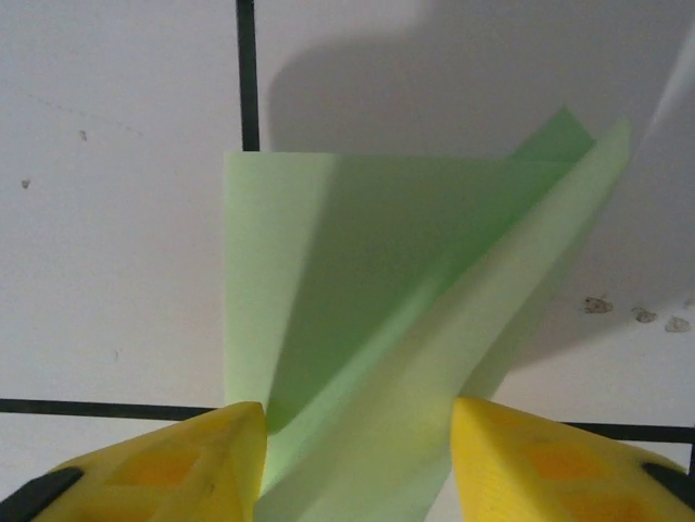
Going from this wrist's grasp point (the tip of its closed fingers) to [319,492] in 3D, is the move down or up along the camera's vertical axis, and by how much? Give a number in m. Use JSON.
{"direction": "down", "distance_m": 0.020}

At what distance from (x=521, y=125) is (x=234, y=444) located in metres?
0.083

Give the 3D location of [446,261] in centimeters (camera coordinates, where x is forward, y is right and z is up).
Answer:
(9.2, 2.1, 0.1)

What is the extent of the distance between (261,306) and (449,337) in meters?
0.043

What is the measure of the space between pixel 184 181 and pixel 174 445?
0.056 meters

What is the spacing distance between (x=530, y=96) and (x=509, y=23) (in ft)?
0.048

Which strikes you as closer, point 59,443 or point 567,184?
point 567,184

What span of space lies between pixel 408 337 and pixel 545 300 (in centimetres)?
3.1

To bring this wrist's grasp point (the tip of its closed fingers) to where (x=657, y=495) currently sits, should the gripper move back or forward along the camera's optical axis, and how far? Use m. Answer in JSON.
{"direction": "back", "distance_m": 0.037}

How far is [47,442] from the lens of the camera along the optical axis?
0.367 feet

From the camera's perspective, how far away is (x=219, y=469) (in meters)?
0.069

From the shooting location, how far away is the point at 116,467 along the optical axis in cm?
6.6

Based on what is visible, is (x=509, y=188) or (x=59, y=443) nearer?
(x=509, y=188)

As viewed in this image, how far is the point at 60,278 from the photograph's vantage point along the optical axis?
0.104 metres

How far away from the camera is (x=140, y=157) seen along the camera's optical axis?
97mm

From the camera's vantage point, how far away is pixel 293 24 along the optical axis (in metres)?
0.089

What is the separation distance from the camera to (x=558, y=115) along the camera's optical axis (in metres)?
0.086

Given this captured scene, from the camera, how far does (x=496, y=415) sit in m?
0.080

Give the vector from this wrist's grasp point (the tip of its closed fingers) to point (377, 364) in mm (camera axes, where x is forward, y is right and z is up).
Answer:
(4, 5, 12)

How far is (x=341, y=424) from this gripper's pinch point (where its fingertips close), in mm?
8

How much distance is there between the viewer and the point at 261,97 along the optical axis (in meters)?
0.092

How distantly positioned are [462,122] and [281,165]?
0.039 meters

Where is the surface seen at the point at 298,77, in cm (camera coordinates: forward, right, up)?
(9.0, -1.0, 4.0)

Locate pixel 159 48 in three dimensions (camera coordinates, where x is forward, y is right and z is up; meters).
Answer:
(0.092, -0.041, 0.047)
